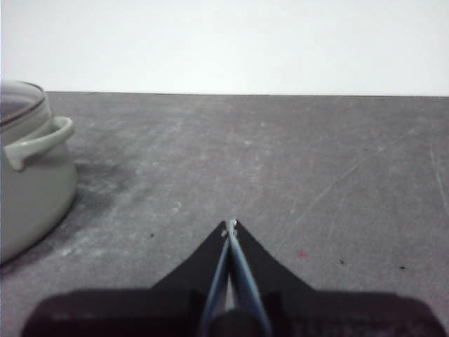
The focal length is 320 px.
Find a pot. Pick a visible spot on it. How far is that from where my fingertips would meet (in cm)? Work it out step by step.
Where the fingertips would meet: pixel (229, 228), depth ~ 13.4 cm
Pot: pixel (31, 182), depth ~ 30.2 cm
Forward = object depth - fingertip depth = 30.2 - 13.4 = 16.8 cm
Right of the fingertips ~ -18.8 cm
Down from the fingertips ~ -1.1 cm
Total distance = sqrt(forward**2 + right**2 + down**2) = sqrt(16.8**2 + (-18.8)**2 + (-1.1)**2) = 25.2 cm
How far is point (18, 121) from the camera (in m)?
0.287
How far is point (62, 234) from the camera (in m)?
0.353
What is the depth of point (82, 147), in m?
0.550
